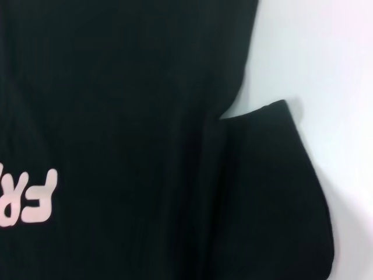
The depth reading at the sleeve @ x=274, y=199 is 23 centimetres.
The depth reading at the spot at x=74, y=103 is 33 centimetres.
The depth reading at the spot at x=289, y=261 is 21 centimetres.
